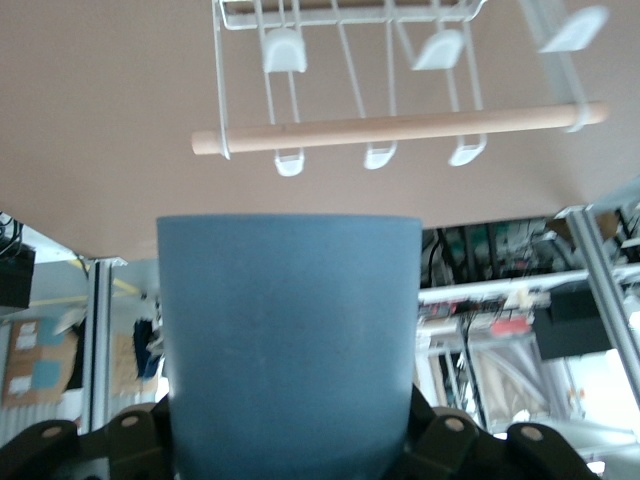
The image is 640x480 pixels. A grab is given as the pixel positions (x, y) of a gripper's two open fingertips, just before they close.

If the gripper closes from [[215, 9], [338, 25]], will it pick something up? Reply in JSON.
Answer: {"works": true}

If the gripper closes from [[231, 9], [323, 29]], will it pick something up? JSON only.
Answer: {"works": true}

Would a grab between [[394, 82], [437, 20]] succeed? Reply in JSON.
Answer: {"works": false, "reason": "finger_hits_object"}

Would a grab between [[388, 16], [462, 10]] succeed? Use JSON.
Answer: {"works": true}

